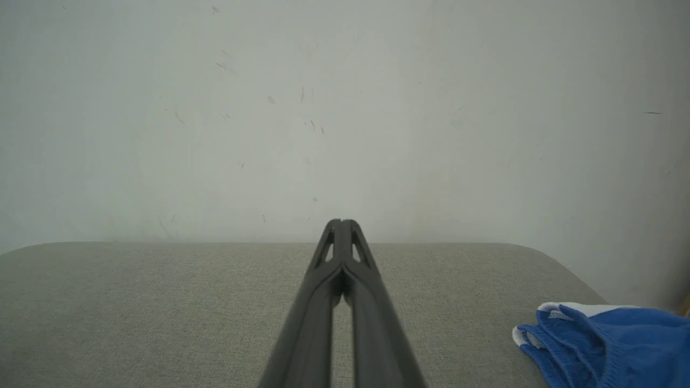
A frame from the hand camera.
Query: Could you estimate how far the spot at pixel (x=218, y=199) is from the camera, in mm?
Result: about 609 mm
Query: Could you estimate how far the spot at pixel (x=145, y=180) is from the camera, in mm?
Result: about 602 mm
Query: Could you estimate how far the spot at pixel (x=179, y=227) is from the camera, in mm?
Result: about 649 mm
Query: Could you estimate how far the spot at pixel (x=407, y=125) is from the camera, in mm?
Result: about 511 mm
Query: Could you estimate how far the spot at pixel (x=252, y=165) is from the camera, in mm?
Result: about 568 mm
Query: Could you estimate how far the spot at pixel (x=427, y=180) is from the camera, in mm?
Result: about 555 mm
